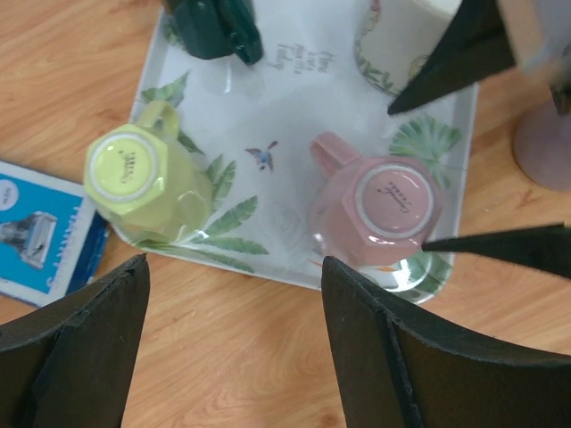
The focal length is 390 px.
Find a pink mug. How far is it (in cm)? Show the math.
Pixel: (376, 205)
Endpoints: (321, 192), (432, 228)
Span in the image = sqrt((432 - 321)^2 + (228 - 192)^2) = 117 px
Real span: about 7.4 cm
Distance = focal length * real span / span in the image = 390 * 7.4 / 117 = 24.7 cm
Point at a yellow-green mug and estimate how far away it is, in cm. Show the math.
Pixel: (148, 187)
Endpoints: (95, 204), (191, 158)
Span in the image = sqrt((191 - 95)^2 + (204 - 158)^2) = 106 px
Real span: about 7.3 cm
Distance = focal length * real span / span in the image = 390 * 7.3 / 106 = 26.9 cm
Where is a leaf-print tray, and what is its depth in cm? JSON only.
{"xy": [255, 111], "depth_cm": 37.1}
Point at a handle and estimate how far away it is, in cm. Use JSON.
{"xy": [332, 152], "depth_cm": 28.8}
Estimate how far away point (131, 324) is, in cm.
12.1
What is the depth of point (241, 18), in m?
0.31
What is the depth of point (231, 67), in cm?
38.0
